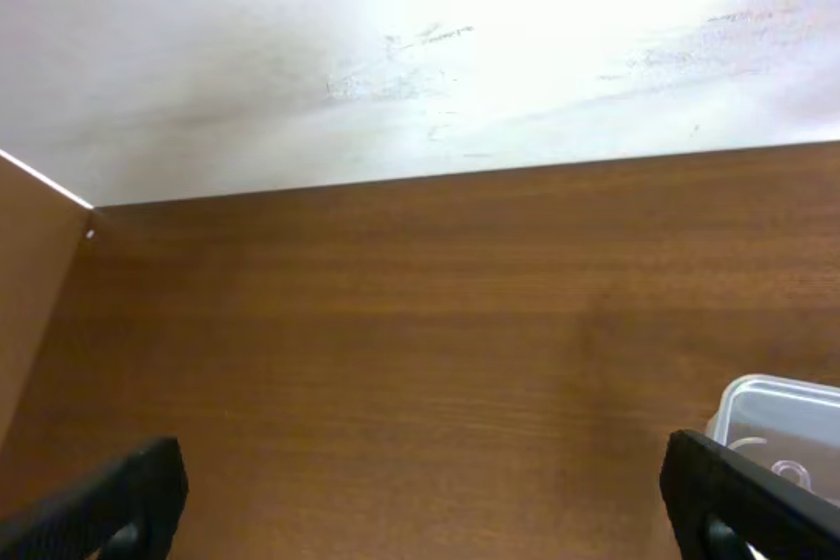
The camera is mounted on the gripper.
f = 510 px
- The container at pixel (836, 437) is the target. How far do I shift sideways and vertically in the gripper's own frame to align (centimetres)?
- right 27.1 cm and down 16.7 cm
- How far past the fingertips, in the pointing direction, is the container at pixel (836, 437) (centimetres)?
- around 18.2 cm
